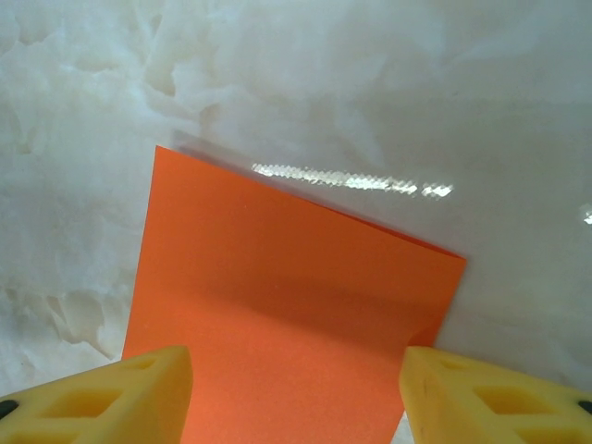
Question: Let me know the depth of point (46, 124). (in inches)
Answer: About 5.8 inches.

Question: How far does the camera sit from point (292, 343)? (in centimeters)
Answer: Its depth is about 10.7 centimeters.

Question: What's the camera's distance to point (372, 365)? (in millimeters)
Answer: 97 millimeters or so.

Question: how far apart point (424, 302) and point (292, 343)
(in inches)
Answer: They're about 1.6 inches apart.

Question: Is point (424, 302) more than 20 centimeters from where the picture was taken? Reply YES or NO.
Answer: NO

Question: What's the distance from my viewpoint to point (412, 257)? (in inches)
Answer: 3.4 inches from the camera.

